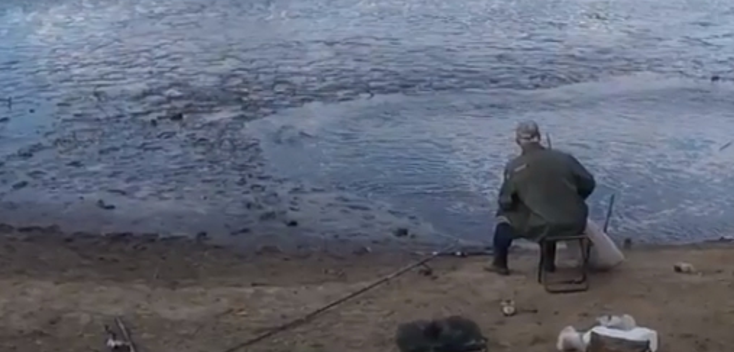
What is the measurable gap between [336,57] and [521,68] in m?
3.74

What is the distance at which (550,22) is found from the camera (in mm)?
31225

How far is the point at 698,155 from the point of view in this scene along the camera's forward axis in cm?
1590

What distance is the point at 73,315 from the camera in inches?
354

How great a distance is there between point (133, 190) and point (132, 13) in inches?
771

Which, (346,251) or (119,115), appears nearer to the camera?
(346,251)

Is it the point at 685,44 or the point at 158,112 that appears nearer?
the point at 158,112

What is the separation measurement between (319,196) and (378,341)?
17.6 feet

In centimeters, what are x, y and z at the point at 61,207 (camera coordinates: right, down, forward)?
(-321, 33, 1317)

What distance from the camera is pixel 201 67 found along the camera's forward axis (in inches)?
905

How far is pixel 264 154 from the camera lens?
1577 centimetres

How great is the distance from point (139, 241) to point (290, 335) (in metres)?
3.70

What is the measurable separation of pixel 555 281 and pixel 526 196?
720 mm

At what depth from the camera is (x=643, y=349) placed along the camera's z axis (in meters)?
7.64

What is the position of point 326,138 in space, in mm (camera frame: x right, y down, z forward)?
(-544, -510, 16758)

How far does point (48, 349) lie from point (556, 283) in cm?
385

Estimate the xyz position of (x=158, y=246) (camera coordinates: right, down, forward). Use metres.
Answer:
(-1.94, 0.66, 11.68)

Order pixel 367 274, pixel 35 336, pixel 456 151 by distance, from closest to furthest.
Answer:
1. pixel 35 336
2. pixel 367 274
3. pixel 456 151

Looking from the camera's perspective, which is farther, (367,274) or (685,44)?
(685,44)

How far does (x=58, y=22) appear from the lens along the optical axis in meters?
30.6

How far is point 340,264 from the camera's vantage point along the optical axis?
1118cm

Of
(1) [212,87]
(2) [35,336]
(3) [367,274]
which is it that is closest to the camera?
(2) [35,336]

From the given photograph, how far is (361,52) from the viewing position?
25.1 meters
